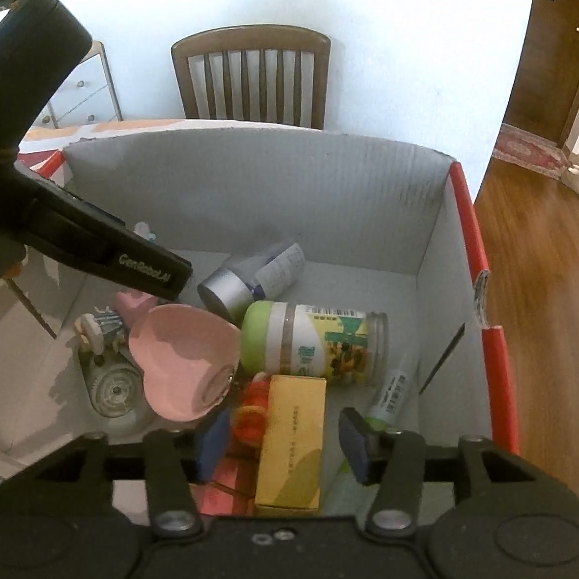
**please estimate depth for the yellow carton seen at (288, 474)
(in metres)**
0.167

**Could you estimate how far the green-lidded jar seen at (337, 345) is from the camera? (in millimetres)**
193

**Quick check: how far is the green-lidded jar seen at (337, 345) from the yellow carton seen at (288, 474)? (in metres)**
0.072

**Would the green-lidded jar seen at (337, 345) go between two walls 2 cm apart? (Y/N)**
N

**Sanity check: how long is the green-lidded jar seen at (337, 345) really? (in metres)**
0.081

